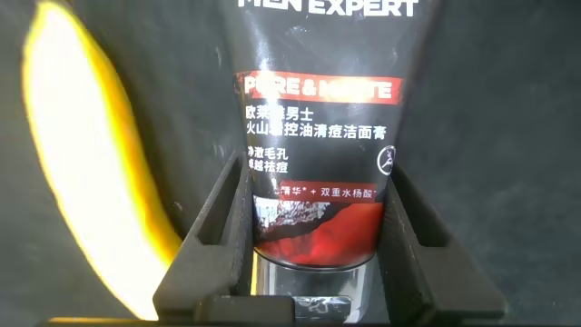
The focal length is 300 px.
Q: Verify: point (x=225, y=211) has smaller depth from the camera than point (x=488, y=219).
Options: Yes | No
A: Yes
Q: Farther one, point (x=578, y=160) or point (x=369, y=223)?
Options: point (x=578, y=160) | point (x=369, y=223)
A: point (x=578, y=160)
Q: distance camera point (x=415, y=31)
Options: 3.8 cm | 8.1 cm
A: 8.1 cm
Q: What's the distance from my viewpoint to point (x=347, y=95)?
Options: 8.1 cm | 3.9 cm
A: 8.1 cm
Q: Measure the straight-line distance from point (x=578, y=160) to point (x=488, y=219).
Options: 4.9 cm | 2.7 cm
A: 4.9 cm
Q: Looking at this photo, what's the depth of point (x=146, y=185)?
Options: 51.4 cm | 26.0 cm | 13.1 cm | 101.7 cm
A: 13.1 cm
